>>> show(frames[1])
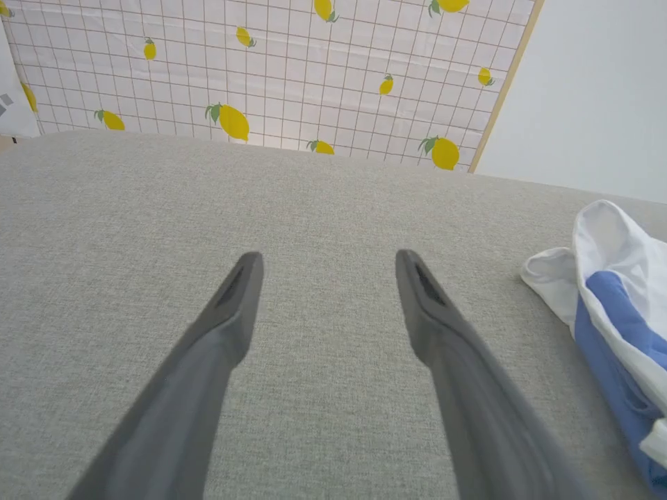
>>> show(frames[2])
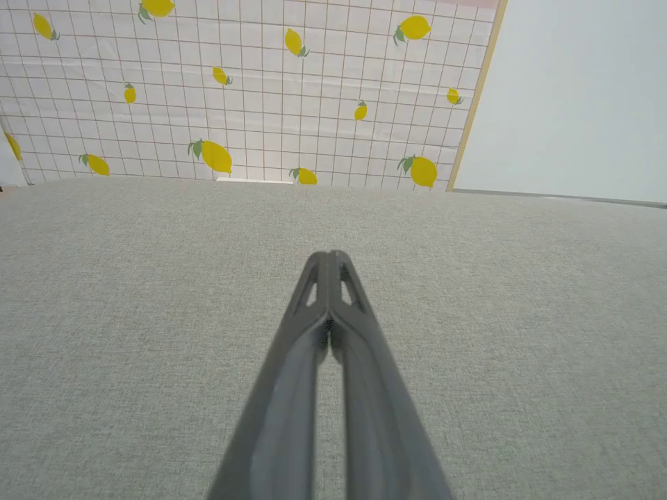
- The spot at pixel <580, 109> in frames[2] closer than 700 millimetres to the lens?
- no
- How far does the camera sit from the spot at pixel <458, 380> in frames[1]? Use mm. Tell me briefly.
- Depth: 70 millimetres.
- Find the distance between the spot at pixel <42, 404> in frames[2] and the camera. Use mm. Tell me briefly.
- Looks like 191 millimetres.
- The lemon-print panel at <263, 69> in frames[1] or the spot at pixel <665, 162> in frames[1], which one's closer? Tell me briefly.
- The lemon-print panel at <263, 69> in frames[1].
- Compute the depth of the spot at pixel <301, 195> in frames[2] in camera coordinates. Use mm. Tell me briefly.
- Roughly 437 millimetres from the viewpoint.
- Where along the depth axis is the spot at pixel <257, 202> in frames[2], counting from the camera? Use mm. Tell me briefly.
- Depth: 407 millimetres.
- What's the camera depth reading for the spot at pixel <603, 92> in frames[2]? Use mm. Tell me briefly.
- Approximately 1053 millimetres.
